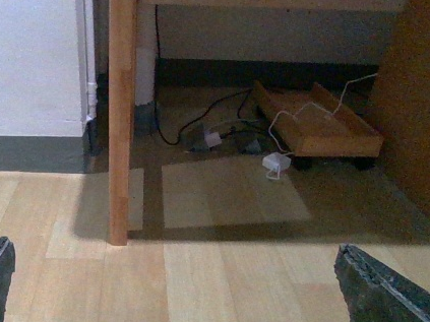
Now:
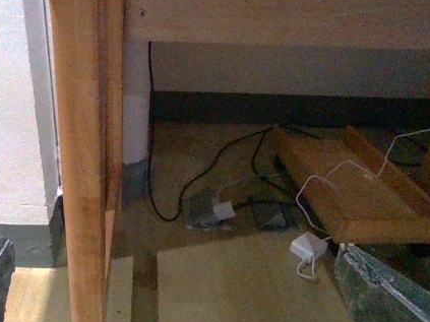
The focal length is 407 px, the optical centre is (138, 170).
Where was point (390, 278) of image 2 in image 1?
on the gripper
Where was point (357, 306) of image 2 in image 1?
on the gripper
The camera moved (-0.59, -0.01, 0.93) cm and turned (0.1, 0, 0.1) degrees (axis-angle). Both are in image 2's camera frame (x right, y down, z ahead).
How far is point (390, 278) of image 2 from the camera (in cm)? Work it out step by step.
In image 1: it moves with the camera, so can't triangulate
Estimated depth: about 8.5 cm
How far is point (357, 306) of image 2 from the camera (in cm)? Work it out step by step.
In image 1: it moves with the camera, so can't triangulate
Estimated depth: about 9.3 cm
